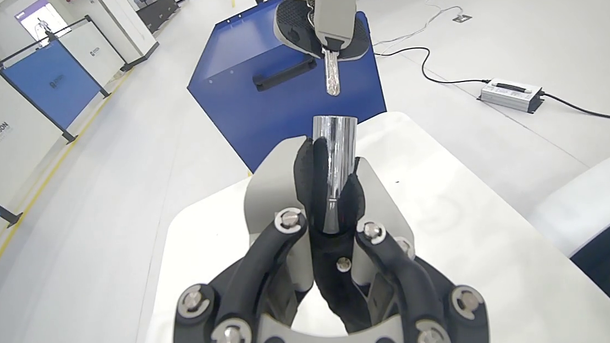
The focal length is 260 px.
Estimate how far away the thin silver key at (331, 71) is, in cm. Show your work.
True size ~ 2.5 cm
Edges: (330, 51), (333, 96)
Size in pixels = sqrt((333 - 330)**2 + (96 - 51)**2) = 45 px
Depth = focal length * true size / size in pixels = 260 * 2.5 / 45 = 14.4 cm
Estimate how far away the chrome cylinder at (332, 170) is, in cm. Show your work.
True size ~ 4.8 cm
Edges: (329, 233), (335, 116)
Size in pixels = sqrt((335 - 329)**2 + (233 - 116)**2) = 117 px
Depth = focal length * true size / size in pixels = 260 * 4.8 / 117 = 10.7 cm
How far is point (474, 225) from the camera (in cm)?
37.2
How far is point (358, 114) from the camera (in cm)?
68.5
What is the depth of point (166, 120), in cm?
269.2
